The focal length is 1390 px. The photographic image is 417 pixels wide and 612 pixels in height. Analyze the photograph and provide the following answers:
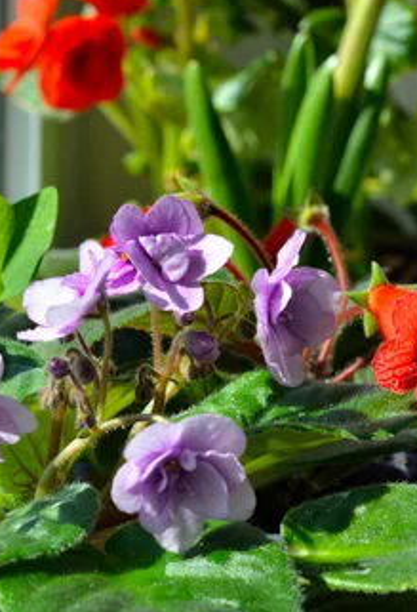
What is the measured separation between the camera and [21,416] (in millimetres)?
424

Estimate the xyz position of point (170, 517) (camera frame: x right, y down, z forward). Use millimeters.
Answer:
(-11, 60, 396)

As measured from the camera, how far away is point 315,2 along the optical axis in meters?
1.58

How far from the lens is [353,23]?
1.10 metres

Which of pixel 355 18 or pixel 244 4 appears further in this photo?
pixel 244 4

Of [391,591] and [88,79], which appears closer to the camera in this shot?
[391,591]

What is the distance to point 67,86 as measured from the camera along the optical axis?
97 cm

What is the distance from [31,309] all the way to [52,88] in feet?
1.76

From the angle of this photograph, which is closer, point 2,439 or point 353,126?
point 2,439

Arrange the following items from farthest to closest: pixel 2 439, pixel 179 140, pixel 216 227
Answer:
pixel 179 140
pixel 216 227
pixel 2 439

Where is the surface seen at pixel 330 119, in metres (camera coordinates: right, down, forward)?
(0.08, -0.13, 0.93)

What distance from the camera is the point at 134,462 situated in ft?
1.27

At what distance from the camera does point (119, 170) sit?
1.50 meters

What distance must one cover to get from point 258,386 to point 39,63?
0.51 meters

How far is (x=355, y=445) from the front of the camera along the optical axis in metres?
0.47

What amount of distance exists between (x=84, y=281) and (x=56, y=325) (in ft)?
0.09

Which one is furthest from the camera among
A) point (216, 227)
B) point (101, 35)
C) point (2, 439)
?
point (101, 35)

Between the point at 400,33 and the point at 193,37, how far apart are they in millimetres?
199

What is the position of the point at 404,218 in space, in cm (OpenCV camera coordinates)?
(23, -10, 163)

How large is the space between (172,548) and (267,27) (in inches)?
46.7

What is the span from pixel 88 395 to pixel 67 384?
29mm

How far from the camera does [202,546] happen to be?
415 mm

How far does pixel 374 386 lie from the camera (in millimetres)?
527
